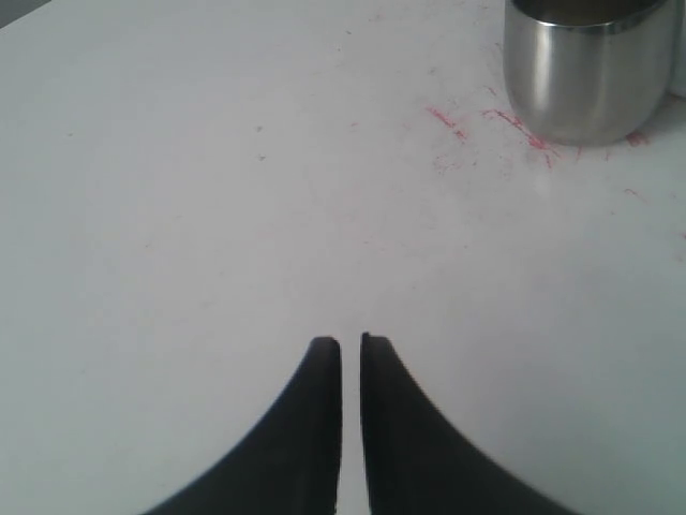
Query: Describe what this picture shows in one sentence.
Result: A dark two-fingered gripper points over a mostly bare whitish surface with red marks and a shiny metal container near the top right corner.
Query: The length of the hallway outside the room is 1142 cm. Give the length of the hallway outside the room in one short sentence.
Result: The hallway outside the room is 1142 cm long.
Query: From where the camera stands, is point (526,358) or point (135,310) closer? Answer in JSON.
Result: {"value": "point (526,358)"}
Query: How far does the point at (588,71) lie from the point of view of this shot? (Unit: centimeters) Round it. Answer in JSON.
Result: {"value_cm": 30}
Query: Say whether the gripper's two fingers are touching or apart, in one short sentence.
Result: The fingers are slightly apart, with a narrow gap between them.
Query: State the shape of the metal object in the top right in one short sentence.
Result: It is round, like a cylinder with a rounded bottom edge.
